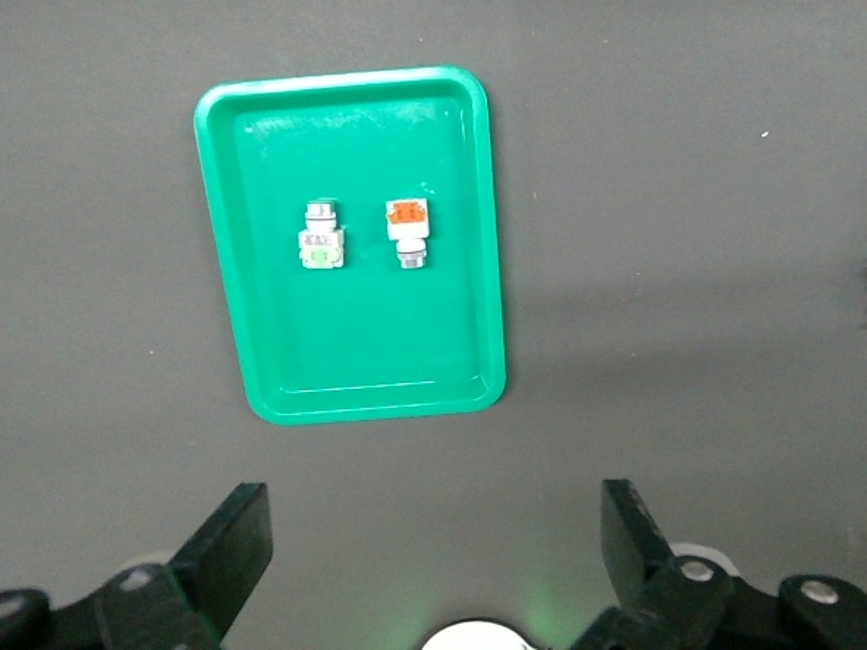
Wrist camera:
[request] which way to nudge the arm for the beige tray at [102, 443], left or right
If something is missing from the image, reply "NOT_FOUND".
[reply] NOT_FOUND
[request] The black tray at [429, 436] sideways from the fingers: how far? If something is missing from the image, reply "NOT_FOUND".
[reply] NOT_FOUND
[request] Find a green tray. Give the pixel, then the depth in metres. If something is missing from the image, reply "NOT_FOUND".
[reply] [367, 342], 0.591 m
